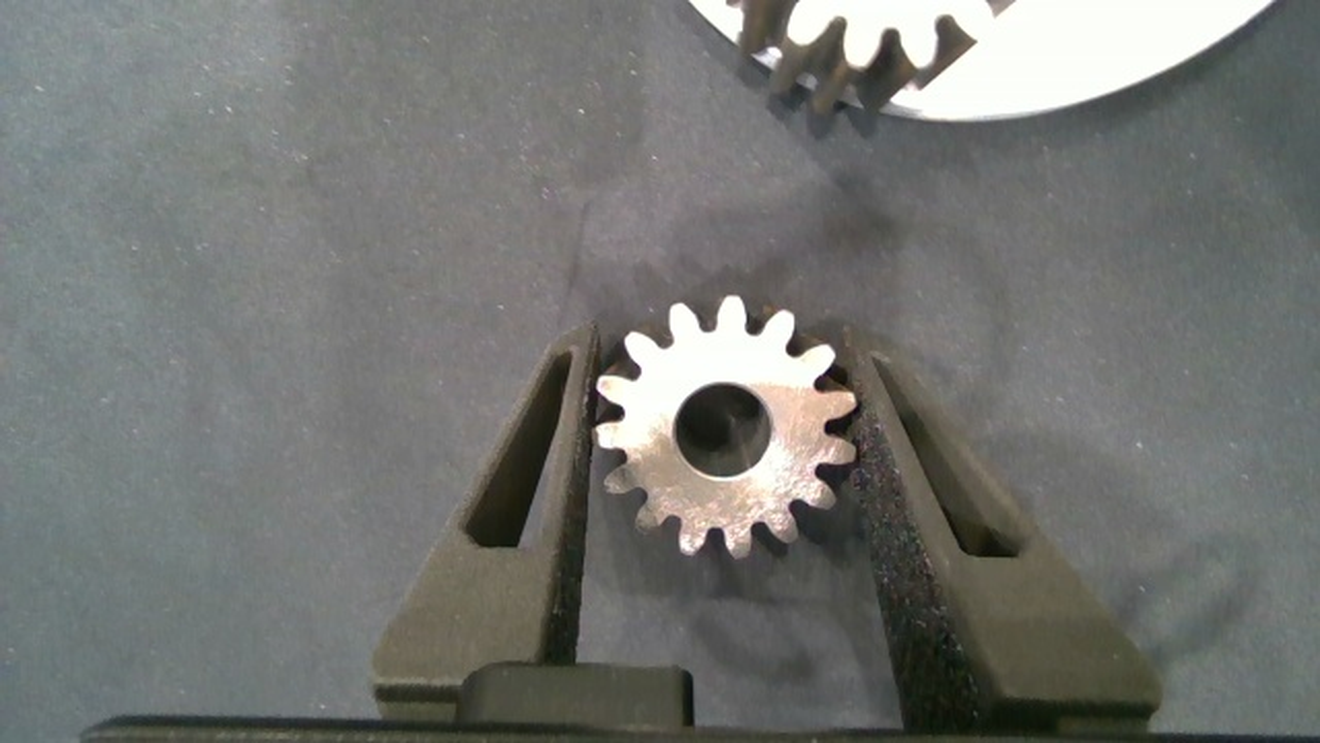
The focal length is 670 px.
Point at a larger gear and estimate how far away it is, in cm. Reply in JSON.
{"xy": [722, 436], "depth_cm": 12.8}
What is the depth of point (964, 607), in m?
0.071
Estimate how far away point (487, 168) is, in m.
0.127
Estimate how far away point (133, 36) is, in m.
0.126
